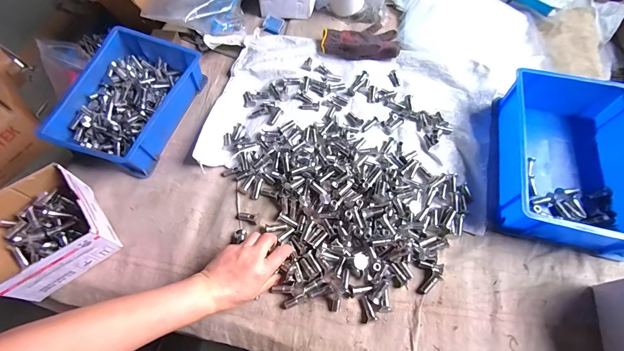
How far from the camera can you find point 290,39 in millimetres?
687

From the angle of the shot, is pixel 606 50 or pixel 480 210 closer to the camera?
pixel 480 210

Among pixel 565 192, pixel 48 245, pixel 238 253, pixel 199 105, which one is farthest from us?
pixel 199 105

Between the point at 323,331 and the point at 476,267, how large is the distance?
0.854 ft

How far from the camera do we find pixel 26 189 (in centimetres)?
44.1

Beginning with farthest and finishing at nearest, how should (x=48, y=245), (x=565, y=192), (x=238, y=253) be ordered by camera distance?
(x=565, y=192)
(x=48, y=245)
(x=238, y=253)

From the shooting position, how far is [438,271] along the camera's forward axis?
440mm

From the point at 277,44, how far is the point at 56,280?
593mm

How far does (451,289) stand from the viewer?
44.1cm

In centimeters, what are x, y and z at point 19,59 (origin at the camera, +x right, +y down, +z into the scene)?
(-107.0, -42.5, 107.4)

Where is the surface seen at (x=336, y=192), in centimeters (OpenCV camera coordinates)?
(4.1, 2.9, 49.3)

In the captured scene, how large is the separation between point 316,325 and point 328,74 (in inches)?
19.23

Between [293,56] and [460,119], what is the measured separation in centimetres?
38.1

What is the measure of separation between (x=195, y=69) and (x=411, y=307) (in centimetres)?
55.3

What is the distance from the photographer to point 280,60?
0.656 metres

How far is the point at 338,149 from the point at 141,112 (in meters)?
0.366

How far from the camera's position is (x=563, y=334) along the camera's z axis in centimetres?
42.1

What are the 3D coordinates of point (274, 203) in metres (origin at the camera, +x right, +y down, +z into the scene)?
(-0.065, 0.048, 0.508)

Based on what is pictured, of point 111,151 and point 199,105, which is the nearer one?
point 111,151

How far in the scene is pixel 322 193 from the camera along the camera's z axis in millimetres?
482

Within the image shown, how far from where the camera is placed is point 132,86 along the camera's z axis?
55.3cm

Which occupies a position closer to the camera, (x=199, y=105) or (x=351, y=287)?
(x=351, y=287)

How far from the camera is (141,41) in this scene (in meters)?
0.572
